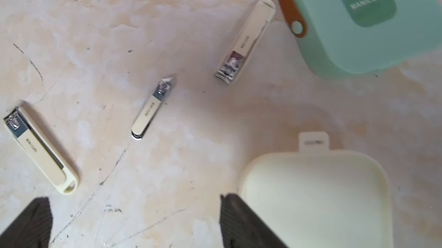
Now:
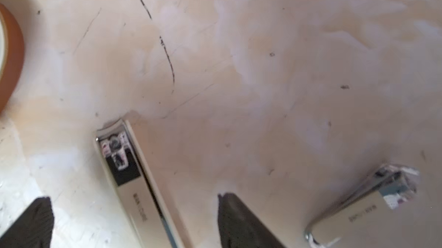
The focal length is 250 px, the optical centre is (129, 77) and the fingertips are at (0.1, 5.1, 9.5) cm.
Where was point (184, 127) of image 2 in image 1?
[53, 100]
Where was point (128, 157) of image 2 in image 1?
[19, 122]
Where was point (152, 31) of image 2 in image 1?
[25, 59]
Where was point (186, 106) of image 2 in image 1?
[52, 89]
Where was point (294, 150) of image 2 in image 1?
[113, 92]
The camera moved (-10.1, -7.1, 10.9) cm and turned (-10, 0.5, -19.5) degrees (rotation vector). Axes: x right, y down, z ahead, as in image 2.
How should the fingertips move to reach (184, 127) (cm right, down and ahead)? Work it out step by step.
Match in image 1: (53, 100)
Lens distortion: small
Without the rotation = (53, 100) rotated by (10, -0.5, 19.5) degrees = (54, 30)
Disparity in x = 54 - 184 = -130 px
Pixels from centre = 54 - 129 = -75 px
Depth = (focal length * move right - pixels from centre * move ahead) / disparity = (250 * (-10.1) - (-75) * 10.9) / (-130) = (-2525 - (-817.5)) / (-130) = -1707.5 / (-130) = 13.1 cm
Right of the camera ≈ 2.9 cm
Down from the camera ≈ 2.4 cm
Offset = (right, down, depth) - fingertips = (2.9, 2.4, 13.1) - (0.1, 5.1, 9.5) = (2.8, -2.7, 3.6) cm
Would closing now pinch that exact spot? no
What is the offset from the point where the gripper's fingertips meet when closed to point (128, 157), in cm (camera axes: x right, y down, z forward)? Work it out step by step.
Match in image 1: (19, 122)
Lens distortion: small
Without the rotation = (19, 122) rotated by (10, -0.5, 19.5) degrees = (15, 39)
Disparity in y = 39 - 157 = -118 px
Pixels from centre = 39 - 77 = -38 px
Depth = (focal length * move down - pixels from centre * move ahead) / disparity = (250 * (-7.1) - (-38) * 10.9) / (-118) = (-1775 - (-414.2)) / (-118) = -1360.8 / (-118) = 11.5 cm
Right of the camera ≈ -0.1 cm
Down from the camera ≈ 3.5 cm
Offset = (right, down, depth) - fingertips = (-0.1, 3.5, 11.5) - (0.1, 5.1, 9.5) = (-0.2, -1.6, 2.0) cm
Would closing now pinch that exact spot? no
